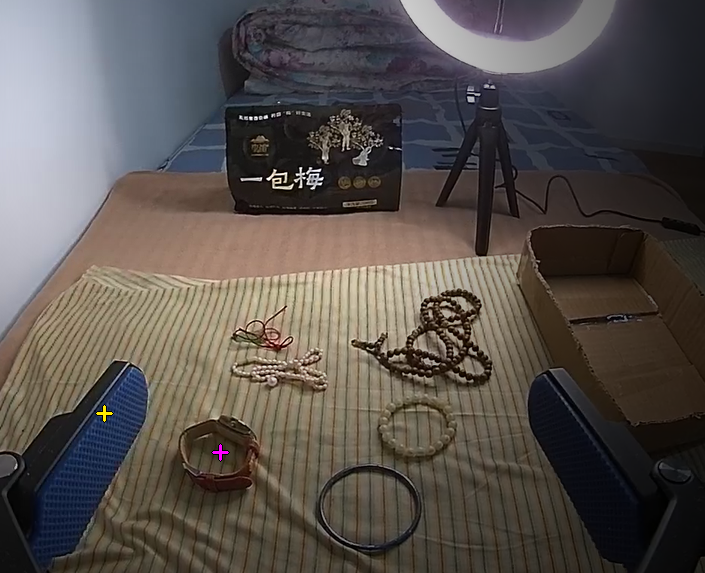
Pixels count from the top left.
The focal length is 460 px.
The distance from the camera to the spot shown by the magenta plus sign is 33 centimeters.
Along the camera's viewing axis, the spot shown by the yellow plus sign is 9 centimeters out.
